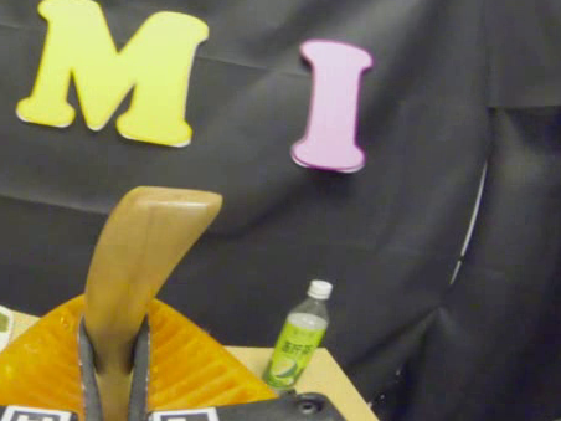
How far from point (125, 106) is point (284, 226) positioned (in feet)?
1.41

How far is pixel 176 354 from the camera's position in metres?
0.11

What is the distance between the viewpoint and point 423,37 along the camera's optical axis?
0.86m

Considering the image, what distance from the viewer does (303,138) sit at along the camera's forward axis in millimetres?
816

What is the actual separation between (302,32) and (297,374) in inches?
28.58

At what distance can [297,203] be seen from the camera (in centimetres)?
83.9

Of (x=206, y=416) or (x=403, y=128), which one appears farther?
(x=403, y=128)

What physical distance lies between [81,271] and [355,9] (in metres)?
0.89

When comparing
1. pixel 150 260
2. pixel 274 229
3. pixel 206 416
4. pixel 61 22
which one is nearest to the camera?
pixel 206 416

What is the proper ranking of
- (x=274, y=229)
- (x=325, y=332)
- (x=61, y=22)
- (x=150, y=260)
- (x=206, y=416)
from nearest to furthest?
(x=206, y=416)
(x=150, y=260)
(x=61, y=22)
(x=274, y=229)
(x=325, y=332)

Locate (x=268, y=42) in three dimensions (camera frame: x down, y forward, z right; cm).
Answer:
(-38.2, 76.1, -0.3)

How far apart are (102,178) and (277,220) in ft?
1.21

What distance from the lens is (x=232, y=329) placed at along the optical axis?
2.875 ft

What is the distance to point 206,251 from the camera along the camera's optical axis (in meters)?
0.81

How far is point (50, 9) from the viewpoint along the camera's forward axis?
58.4cm

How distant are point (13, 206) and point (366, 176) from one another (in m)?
0.75

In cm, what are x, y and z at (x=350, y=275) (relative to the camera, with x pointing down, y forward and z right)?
(16.9, 91.8, 17.3)

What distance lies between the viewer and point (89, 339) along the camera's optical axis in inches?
4.30

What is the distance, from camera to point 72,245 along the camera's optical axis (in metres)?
0.72

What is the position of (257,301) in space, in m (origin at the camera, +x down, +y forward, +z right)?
(0.225, 0.872, -0.038)

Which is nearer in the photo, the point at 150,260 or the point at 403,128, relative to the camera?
the point at 150,260

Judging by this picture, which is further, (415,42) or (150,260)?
(415,42)

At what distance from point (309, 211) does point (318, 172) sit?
0.09m
